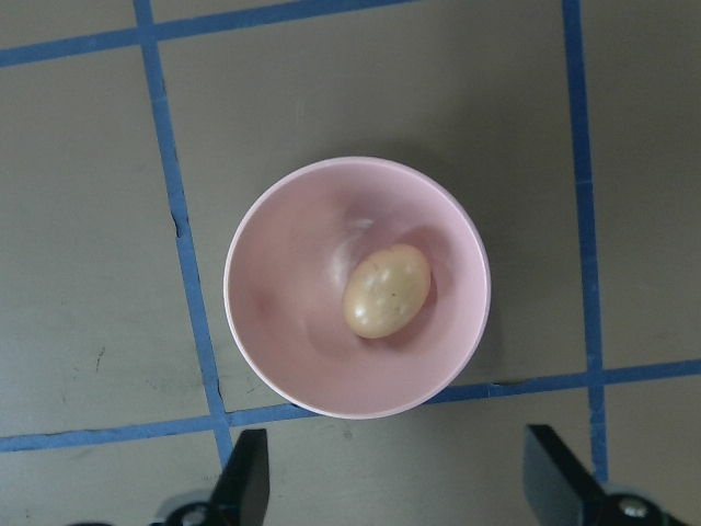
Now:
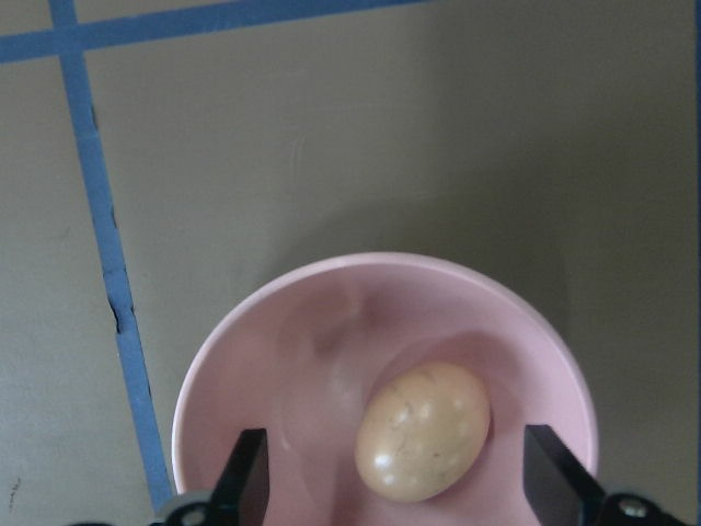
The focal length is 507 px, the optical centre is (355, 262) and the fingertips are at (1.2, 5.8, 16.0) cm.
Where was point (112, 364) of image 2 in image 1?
[172, 260]
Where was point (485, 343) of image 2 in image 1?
[429, 233]
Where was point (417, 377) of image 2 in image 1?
[382, 250]
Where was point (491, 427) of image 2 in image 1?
[433, 291]
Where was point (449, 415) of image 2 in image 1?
[402, 276]
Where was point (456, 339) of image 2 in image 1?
[411, 232]
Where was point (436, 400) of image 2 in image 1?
[394, 265]
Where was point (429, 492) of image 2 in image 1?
[390, 329]
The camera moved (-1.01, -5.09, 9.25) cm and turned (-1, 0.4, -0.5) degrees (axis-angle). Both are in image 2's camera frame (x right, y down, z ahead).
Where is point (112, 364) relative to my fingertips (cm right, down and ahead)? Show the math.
Match in image 1: (172, 260)
Lens distortion: small
With the camera's turn undone = (172, 260) rotated by (1, -0.4, 0.5) degrees = (168, 250)
Shift in y = 250 - 364 = -114 px
Pixels from centre = 250 - 262 = -12 px
Depth = (focal length × move down - pixels from centre × move ahead) / shift = (507 × (-5.09) - (-12) × 9.25) / (-114) = (-2580.63 - (-111)) / (-114) = -2469.63 / (-114) = 21.7 cm
Right of the camera = (x - centre x) × depth / focal length = (112 - 355) × 21.7 / 507 = -10.4 cm
Down from the camera = (y - centre y) × depth / focal length = (364 - 262) × 21.7 / 507 = 4.4 cm
From the fingertips = (right, down, depth) - fingertips = (-10.4, 4.4, 21.7) - (1.2, 5.8, 16.0) = (-11.6, -1.4, 5.7) cm
Between the fingers? no
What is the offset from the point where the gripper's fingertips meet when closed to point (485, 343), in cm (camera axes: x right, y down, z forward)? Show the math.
Match in image 1: (429, 233)
Lens distortion: small
With the camera's turn undone = (429, 233) rotated by (1, -0.4, 0.5) degrees = (426, 225)
Shift in y = 225 - 343 = -118 px
Pixels from centre = 225 - 262 = -37 px
Depth = (focal length × move down - pixels from centre × move ahead) / shift = (507 × (-5.09) - (-37) × 9.25) / (-118) = (-2580.63 - (-342.25)) / (-118) = -2238.38 / (-118) = 19.0 cm
Right of the camera = (x - centre x) × depth / focal length = (485 - 355) × 19.0 / 507 = 4.9 cm
Down from the camera = (y - centre y) × depth / focal length = (343 - 262) × 19.0 / 507 = 3.0 cm
From the fingertips = (right, down, depth) - fingertips = (4.9, 3.0, 19.0) - (1.2, 5.8, 16.0) = (3.7, -2.8, 3.0) cm
Between the fingers? no
